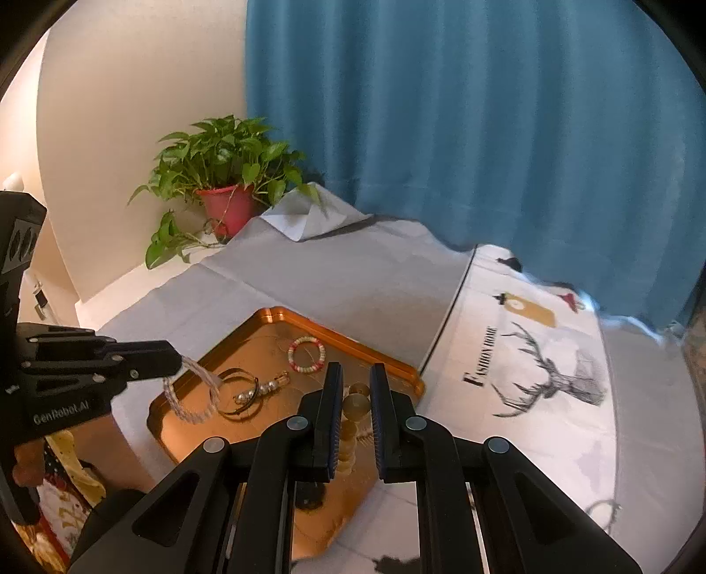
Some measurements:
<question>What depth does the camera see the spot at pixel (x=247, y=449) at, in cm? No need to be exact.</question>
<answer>7 cm</answer>
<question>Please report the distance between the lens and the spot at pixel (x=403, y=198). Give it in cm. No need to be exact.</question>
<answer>61 cm</answer>
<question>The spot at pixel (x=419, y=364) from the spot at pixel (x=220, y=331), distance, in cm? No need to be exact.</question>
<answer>28 cm</answer>
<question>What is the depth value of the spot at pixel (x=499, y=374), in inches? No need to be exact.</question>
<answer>12 in</answer>
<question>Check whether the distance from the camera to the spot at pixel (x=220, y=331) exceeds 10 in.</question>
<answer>yes</answer>
